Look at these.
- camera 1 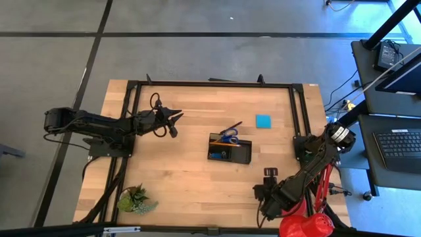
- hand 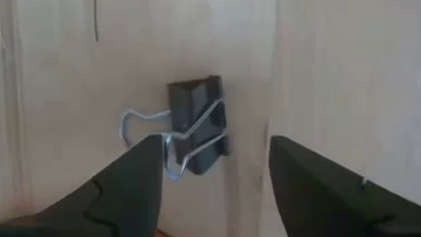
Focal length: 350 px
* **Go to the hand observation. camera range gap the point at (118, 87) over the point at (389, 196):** 63mm
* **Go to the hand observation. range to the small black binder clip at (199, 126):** 134mm
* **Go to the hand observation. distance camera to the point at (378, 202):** 68mm
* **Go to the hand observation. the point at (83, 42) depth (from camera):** 127mm
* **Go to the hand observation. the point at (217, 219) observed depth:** 159mm
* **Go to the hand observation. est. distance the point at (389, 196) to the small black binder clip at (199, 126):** 76mm
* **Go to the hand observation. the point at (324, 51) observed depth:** 148mm
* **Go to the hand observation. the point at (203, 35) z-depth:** 135mm
